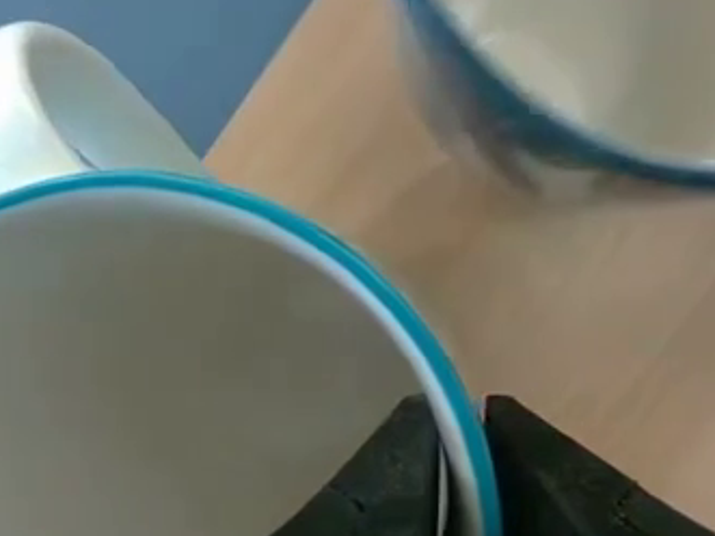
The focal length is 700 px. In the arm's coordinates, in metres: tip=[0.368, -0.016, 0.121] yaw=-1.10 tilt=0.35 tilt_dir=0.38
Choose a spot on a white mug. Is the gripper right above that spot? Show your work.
White mug: at (119, 364)
Spot straight below the gripper: (424, 370)
Offset right in the image ≈ -0.061 m
Offset up in the image ≈ 0.008 m
Image right, in the arm's axes = (cos(yaw), sin(yaw)) = (cos(-1.10), sin(-1.10)) = (0.454, -0.891)
Image up, in the arm's axes = (-sin(yaw), cos(yaw)) = (0.891, 0.454)
Move = offset right × image right + offset up × image up = -0.061 × (0.454, -0.891) + 0.008 × (0.891, 0.454) = (-0.021, 0.058) m
Goal = tip + move = (0.368, -0.016) + (-0.021, 0.058) = (0.347, 0.042) m
Distance to move = √((-0.021)² + 0.058²) = 0.062 m
Lined up (within 0.02 m)? 0.062 ≥ 0.02, so no
